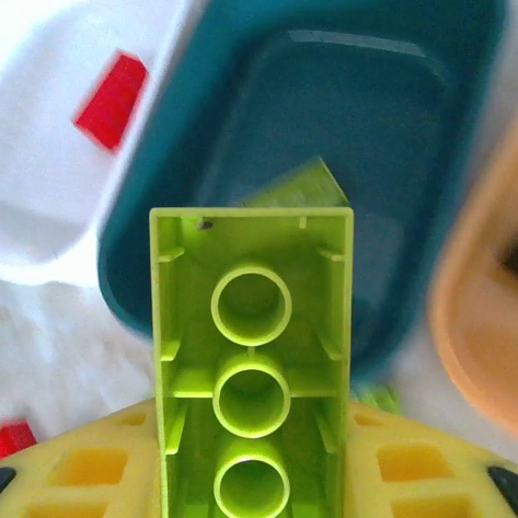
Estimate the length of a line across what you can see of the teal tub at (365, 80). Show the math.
Real span ≈ 16.4 cm
Edge pixels: (150, 120), (458, 197)
Apparent span = √((458 - 150)² + (197 - 120)²) = 317 px
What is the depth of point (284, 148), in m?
0.286
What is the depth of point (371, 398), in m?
0.216
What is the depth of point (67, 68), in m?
0.357
